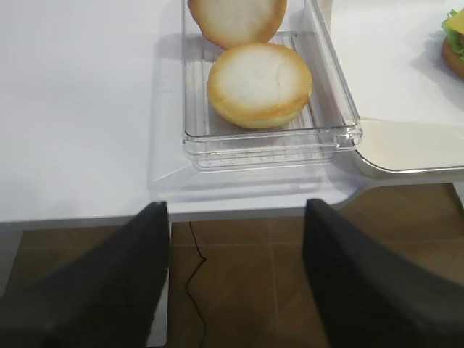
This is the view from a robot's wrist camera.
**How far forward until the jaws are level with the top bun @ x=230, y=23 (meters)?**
0.281 meters forward.

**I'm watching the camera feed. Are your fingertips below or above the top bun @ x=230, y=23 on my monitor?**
Below.

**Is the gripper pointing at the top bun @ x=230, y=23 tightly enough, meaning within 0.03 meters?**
nope

